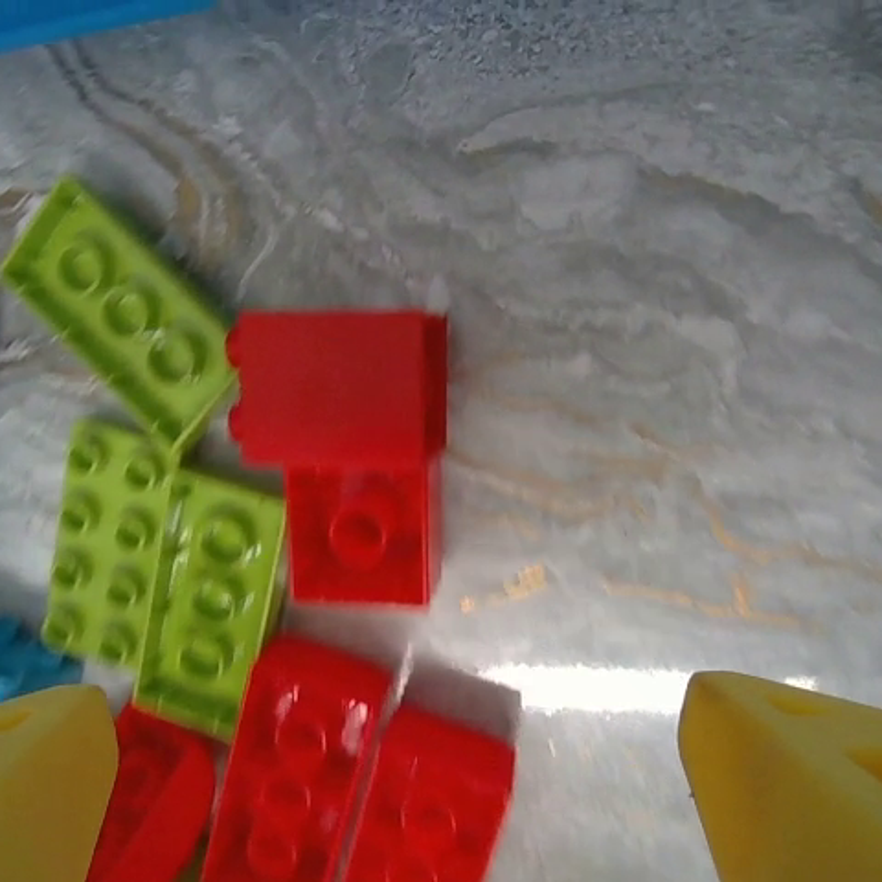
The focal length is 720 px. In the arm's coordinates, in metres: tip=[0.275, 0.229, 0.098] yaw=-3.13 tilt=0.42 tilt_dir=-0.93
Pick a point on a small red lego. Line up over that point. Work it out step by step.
Small red lego: at (315, 699)
Spot straight below the gripper: (482, 551)
Gap right in the image ≈ -0.036 m
Gap up in the image ≈ -0.032 m
Image right, in the arm's axes = (cos(yaw), sin(yaw)) = (cos(-3.13), sin(-3.13)) = (-1.000, -0.012)
Image up, in the arm's axes = (-sin(yaw), cos(yaw)) = (0.012, -1.000)
Move = gap right × image right + gap up × image up = -0.036 × (-1.000, -0.012) + (-0.032) × (0.012, -1.000) = (0.036, 0.032) m
Target = tip + move = (0.275, 0.229) + (0.036, 0.032) = (0.311, 0.261) m
Distance to move = √(0.036² + 0.032²) = 0.048 m
Lined up to begin with (within 0.02 m)? 0.048 ≥ 0.02, so no
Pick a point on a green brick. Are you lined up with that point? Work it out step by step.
Green brick: at (114, 302)
Spot straight below the gripper: (482, 551)
Gap right in the image ≈ -0.087 m
Gap up in the image ≈ 0.063 m
Image right, in the arm's axes = (cos(yaw), sin(yaw)) = (cos(-3.13), sin(-3.13)) = (-1.000, -0.012)
Image up, in the arm's axes = (-sin(yaw), cos(yaw)) = (0.012, -1.000)
Move = gap right × image right + gap up × image up = -0.087 × (-1.000, -0.012) + 0.063 × (0.012, -1.000) = (0.088, -0.062) m
Target = tip + move = (0.275, 0.229) + (0.088, -0.062) = (0.363, 0.167) m
Distance to move = √(0.088² + (-0.062)²) = 0.108 m
Lined up (within 0.02 m)? 0.108 ≥ 0.02, so no
